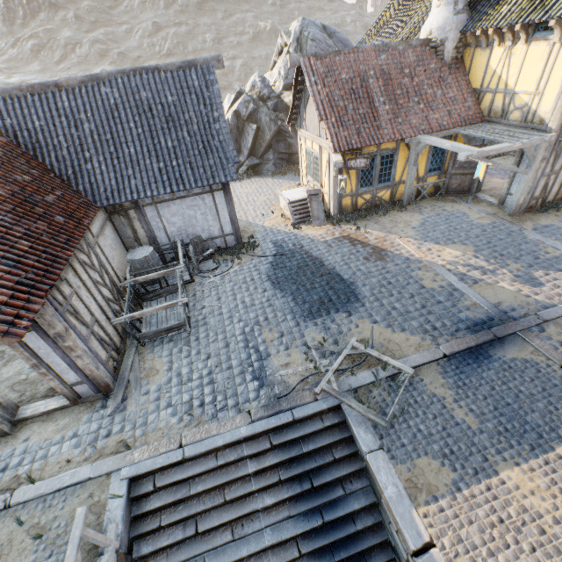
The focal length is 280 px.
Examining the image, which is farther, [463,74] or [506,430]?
[463,74]

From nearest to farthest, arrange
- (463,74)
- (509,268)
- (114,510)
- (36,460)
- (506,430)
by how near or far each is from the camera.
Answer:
1. (114,510)
2. (506,430)
3. (36,460)
4. (509,268)
5. (463,74)

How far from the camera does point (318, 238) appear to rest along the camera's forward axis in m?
11.4

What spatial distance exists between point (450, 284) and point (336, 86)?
820 centimetres

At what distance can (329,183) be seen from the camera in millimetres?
11680

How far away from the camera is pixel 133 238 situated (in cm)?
1012

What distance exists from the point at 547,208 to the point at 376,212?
625 cm

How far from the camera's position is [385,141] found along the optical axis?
34.7 feet

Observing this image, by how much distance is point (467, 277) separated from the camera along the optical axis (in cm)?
855

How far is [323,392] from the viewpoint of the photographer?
612 centimetres

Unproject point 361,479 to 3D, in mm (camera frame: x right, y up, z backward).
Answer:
(1613, -3975, -5641)

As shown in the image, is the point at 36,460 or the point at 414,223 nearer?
the point at 36,460

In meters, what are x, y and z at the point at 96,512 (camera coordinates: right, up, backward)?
(-3.24, -4.06, -4.93)

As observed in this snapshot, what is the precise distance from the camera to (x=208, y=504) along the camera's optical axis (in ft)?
17.3

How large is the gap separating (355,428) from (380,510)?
155 centimetres

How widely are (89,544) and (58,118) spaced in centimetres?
1048

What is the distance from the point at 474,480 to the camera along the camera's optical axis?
185 inches

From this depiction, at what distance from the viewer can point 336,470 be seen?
5.64m

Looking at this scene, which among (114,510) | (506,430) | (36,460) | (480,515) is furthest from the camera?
(36,460)

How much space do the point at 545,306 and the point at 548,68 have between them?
25.2 feet

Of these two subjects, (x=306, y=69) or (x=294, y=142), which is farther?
(x=294, y=142)

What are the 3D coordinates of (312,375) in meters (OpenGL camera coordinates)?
(0.72, -2.19, -6.52)

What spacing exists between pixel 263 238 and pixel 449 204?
8.31 meters
